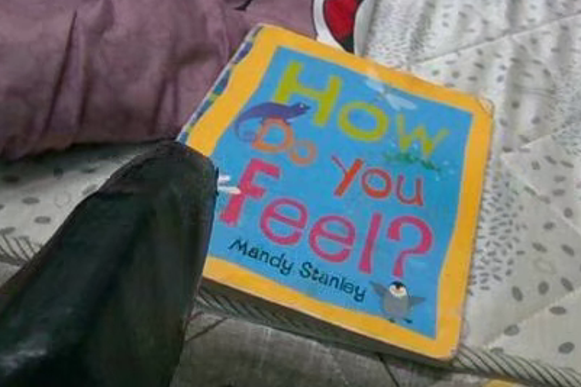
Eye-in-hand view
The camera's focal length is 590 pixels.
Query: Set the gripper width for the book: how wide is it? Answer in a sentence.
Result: For the book, the width is 16.6cm.
